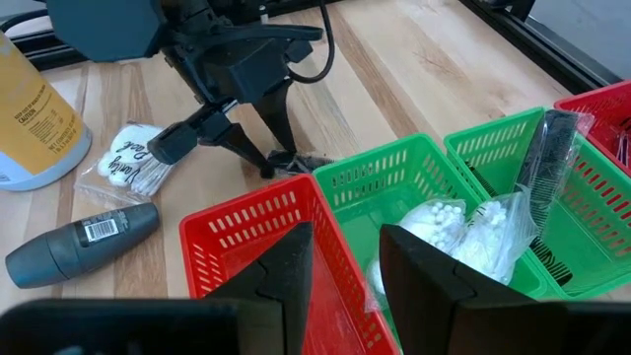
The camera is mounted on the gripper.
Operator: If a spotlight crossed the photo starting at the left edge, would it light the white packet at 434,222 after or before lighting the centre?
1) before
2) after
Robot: 2)
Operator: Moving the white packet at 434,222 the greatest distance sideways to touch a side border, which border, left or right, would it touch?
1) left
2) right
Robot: 1)
